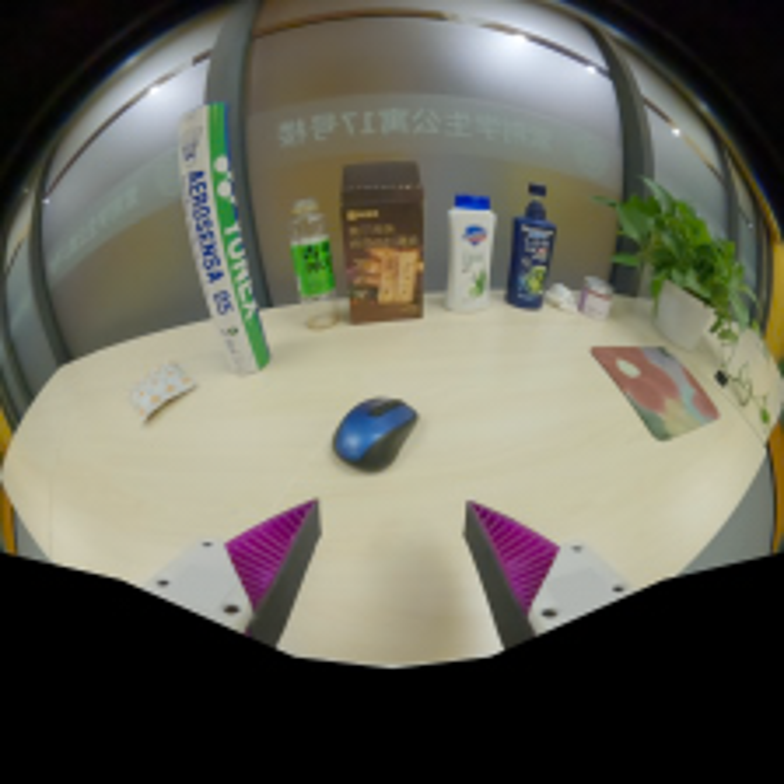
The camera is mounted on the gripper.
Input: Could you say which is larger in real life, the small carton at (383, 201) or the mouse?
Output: the small carton
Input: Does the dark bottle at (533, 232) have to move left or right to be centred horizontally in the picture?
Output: left
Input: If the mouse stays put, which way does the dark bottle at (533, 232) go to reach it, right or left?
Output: left
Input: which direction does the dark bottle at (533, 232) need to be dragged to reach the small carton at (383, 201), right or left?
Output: left
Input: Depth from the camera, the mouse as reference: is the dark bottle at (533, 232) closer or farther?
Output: farther
